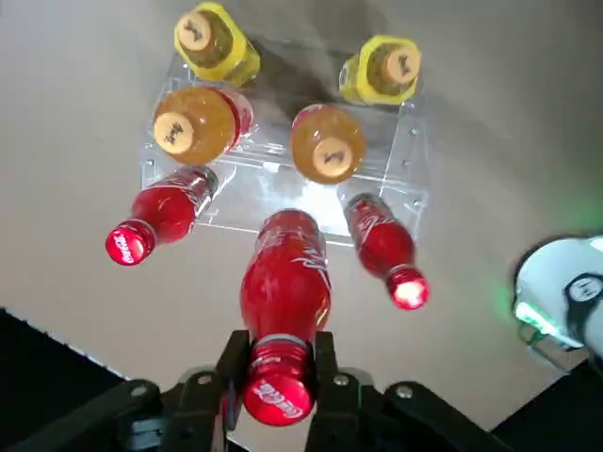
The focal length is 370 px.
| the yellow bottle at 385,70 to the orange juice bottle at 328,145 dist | 112 mm |
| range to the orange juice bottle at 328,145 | 262 mm |
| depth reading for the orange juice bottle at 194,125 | 262 mm |
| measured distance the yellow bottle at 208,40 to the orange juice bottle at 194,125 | 95 mm |
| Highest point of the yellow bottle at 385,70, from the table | 220 mm |
